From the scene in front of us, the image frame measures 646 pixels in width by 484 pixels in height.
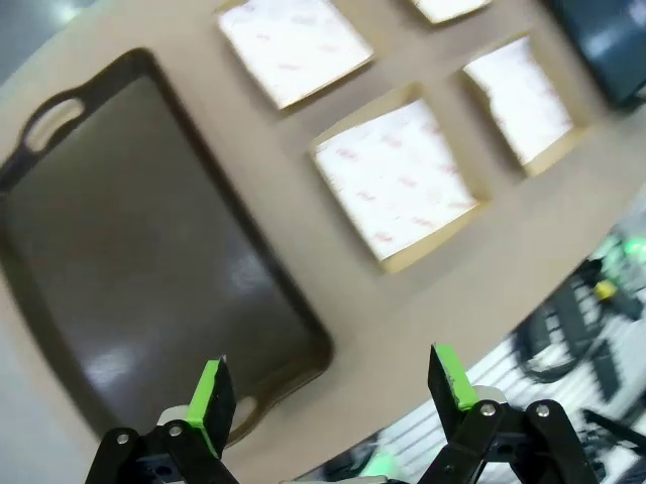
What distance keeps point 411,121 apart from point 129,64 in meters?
0.31

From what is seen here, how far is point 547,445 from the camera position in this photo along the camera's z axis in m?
0.07

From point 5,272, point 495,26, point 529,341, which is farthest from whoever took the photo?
point 529,341

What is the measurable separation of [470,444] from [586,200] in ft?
1.44

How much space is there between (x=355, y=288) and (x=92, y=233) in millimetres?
285

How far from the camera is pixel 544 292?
14.85 inches

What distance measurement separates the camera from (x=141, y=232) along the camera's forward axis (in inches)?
13.44

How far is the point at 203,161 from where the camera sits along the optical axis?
344mm

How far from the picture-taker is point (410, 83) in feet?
1.15

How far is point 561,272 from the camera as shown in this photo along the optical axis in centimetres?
37.8

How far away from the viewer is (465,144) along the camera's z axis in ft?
1.20

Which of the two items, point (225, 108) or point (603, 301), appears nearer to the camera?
point (225, 108)

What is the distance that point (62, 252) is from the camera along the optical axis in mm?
335

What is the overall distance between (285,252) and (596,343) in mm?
617

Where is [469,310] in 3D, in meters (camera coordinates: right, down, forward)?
(0.160, 0.068, 0.370)

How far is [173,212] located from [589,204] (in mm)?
494

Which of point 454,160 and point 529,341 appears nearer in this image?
point 454,160

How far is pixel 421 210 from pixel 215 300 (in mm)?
225

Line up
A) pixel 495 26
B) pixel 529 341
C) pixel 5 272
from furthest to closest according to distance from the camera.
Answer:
pixel 529 341 → pixel 495 26 → pixel 5 272

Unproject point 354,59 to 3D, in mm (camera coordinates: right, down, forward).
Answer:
(35, -200, 356)

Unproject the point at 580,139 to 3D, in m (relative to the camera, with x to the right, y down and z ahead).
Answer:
(0.317, -0.132, 0.355)

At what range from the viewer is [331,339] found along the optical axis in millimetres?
341

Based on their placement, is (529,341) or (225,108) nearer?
(225,108)
